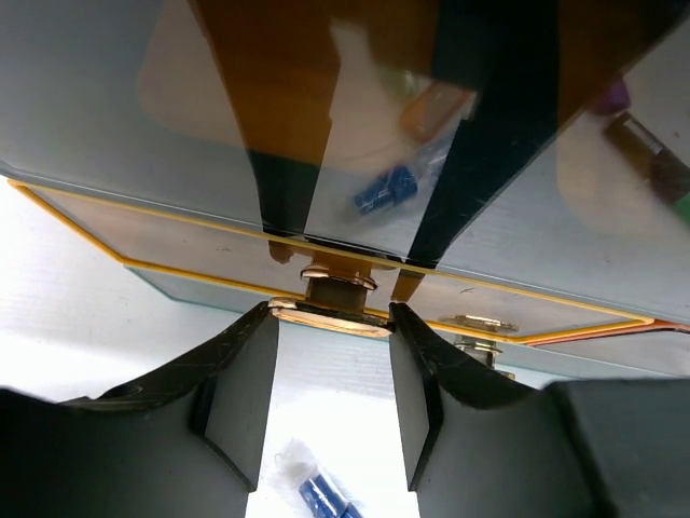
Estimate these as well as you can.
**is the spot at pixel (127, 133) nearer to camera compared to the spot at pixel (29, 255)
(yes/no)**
Yes.

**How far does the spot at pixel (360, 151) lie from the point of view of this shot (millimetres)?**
That's 75mm.

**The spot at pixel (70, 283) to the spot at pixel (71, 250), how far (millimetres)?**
That's roughly 19mm.

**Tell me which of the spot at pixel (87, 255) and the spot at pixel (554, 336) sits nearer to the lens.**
The spot at pixel (554, 336), by the look of it.

